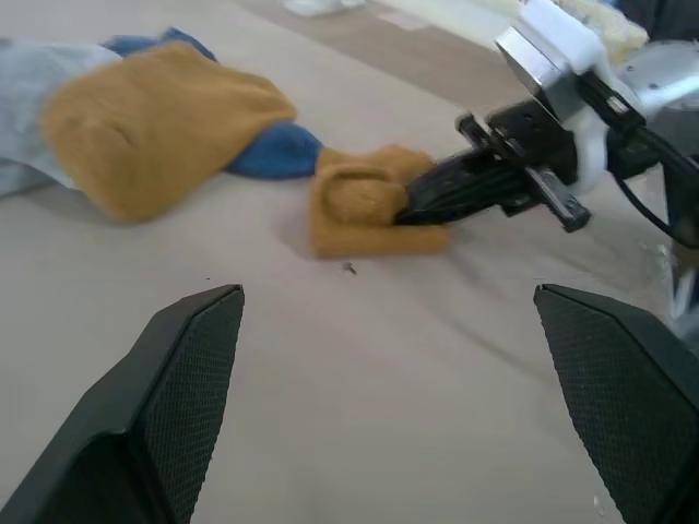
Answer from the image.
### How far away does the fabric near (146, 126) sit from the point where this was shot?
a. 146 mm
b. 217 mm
b

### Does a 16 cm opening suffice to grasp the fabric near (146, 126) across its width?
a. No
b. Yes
b

